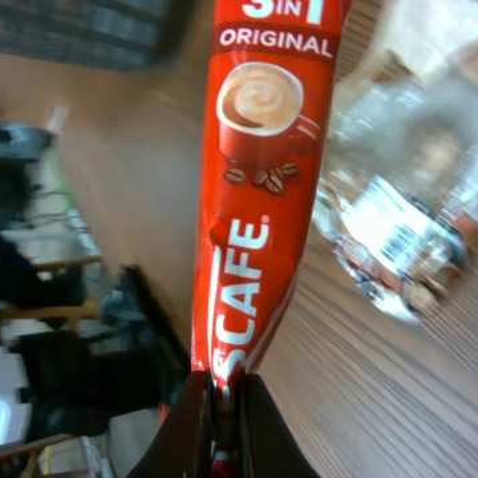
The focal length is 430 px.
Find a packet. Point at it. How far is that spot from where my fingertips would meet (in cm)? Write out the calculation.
Where the fingertips would meet: at (230, 395), depth ~ 9.5 cm
Packet: at (278, 37), depth ~ 8.8 cm
Forward = object depth - fingertip depth = 8.8 - 9.5 = -0.7 cm
Right of the fingertips ~ 1.0 cm
Down from the fingertips ~ -7.6 cm
Straight-line distance = sqrt(forward**2 + right**2 + down**2) = sqrt((-0.7)**2 + 1.0**2 + (-7.6)**2) = 7.7 cm
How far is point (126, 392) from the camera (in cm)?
40.2
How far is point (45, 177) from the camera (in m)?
3.525
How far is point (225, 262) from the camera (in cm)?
8.7
